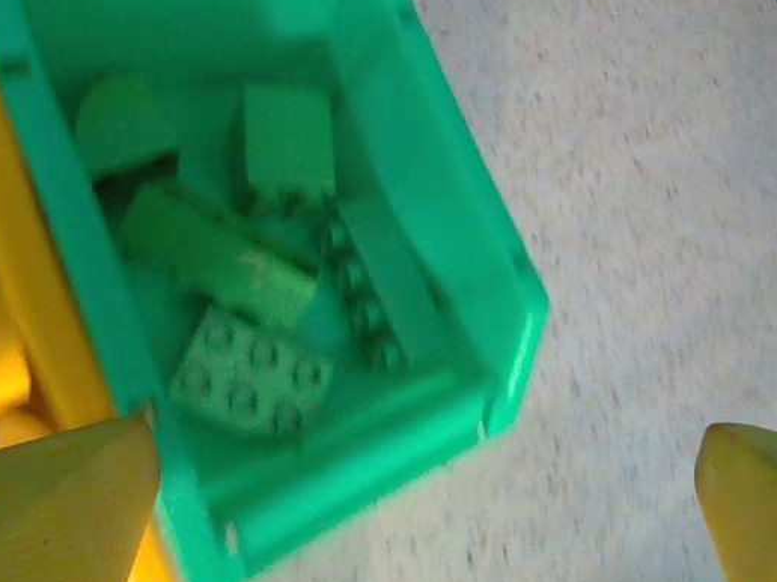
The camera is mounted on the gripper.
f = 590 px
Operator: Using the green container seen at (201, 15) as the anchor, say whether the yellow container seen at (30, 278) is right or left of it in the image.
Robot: Left.
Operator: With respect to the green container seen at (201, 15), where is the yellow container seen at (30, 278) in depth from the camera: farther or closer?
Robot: Closer.
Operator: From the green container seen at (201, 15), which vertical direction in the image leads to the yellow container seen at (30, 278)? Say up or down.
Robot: Down.
